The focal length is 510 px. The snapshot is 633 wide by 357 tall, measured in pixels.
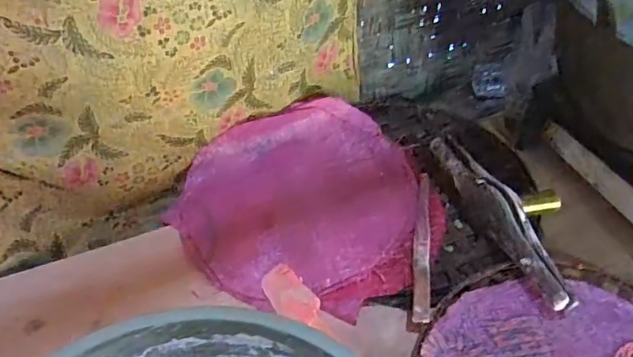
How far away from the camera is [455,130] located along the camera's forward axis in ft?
3.054

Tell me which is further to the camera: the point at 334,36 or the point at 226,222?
the point at 334,36

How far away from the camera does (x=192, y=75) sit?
0.713 metres

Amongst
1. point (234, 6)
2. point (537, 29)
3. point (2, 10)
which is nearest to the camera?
point (2, 10)

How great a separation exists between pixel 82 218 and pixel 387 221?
474 mm

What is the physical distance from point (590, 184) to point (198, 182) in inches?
24.92

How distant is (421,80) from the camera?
1110mm

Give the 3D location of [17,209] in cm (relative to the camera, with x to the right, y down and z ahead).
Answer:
(-42.5, 4.4, 72.8)

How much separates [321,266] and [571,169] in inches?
18.36

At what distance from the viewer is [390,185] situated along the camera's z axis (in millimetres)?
817

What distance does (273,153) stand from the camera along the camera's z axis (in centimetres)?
84.0

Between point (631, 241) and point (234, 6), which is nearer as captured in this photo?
point (234, 6)

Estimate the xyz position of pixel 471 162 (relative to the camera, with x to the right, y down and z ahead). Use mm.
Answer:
(236, -25, 782)

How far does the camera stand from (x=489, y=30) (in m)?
1.091

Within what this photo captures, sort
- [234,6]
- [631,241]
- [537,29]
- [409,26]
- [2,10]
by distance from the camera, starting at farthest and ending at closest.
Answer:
[409,26] > [537,29] > [631,241] > [234,6] > [2,10]

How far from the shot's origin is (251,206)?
2.549 ft

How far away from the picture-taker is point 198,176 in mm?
835

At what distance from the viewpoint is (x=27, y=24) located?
57.2 centimetres

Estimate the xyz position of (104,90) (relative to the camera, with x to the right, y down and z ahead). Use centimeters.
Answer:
(-27.4, -11.4, 66.3)

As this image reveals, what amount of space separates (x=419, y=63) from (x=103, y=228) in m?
0.697

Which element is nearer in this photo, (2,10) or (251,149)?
(2,10)

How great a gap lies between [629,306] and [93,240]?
2.557ft

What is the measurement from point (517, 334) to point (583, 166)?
1.126ft
